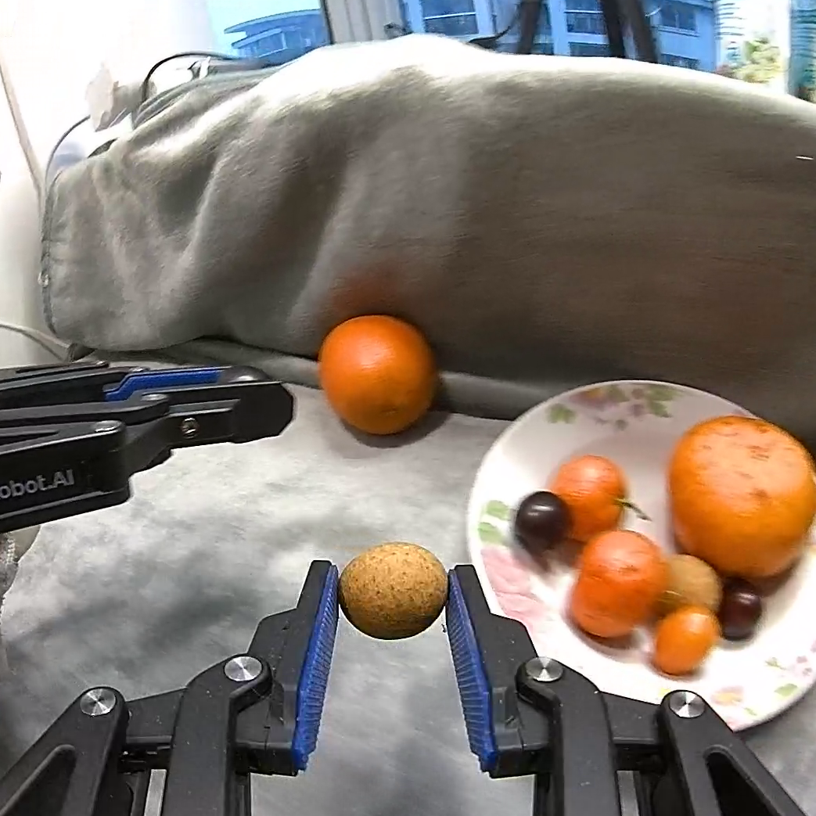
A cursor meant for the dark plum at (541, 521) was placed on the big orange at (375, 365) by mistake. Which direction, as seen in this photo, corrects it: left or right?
right
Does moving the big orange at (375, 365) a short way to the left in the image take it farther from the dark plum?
yes
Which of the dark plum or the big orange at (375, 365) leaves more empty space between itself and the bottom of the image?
the big orange
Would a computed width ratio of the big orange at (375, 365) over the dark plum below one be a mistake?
yes
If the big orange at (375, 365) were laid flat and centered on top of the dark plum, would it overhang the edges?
yes
